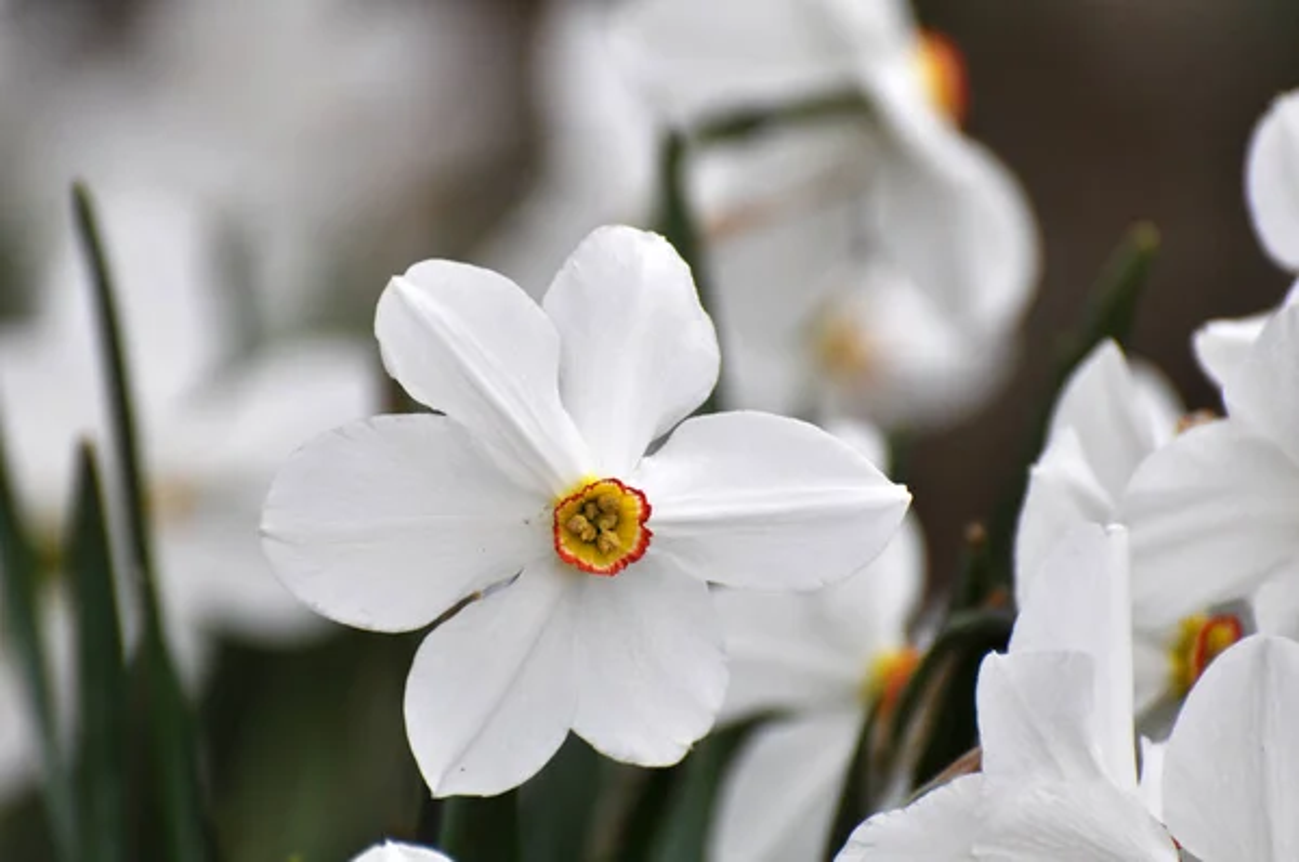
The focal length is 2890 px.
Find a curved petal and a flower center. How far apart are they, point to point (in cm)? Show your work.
Curved petal: at (397, 523), depth: about 28.1 cm
Flower center: at (602, 527), depth: about 28.8 cm
Offset across the image: about 2.0 cm
Depth offset = 28.8 - 28.1 = 0.7 cm
Distance = sqrt(offset across the image^2 + depth offset^2) = sqrt(2.0^2 + 0.7^2) = 2.1 cm
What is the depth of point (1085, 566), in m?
0.281
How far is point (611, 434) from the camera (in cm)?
29.0
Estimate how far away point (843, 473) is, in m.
0.281
